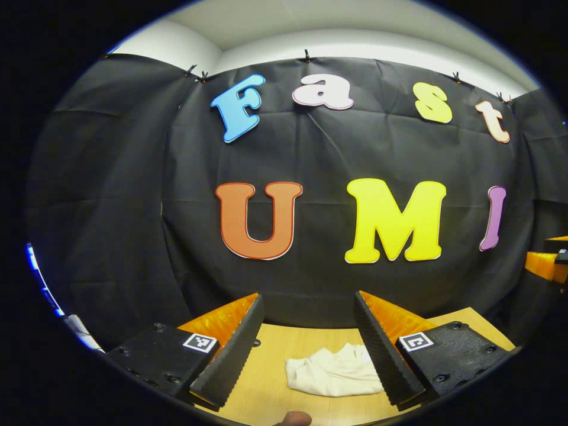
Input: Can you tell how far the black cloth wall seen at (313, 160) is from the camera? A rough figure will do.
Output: ~47 centimeters
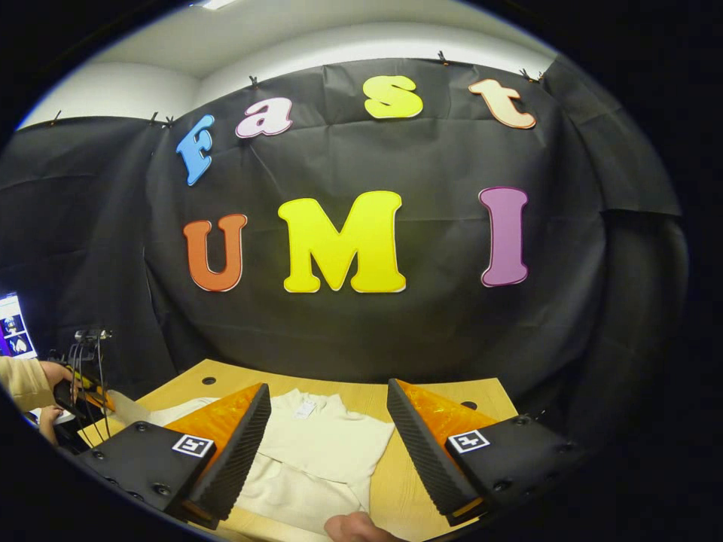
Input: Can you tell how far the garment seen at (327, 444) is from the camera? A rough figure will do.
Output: ~43 centimeters
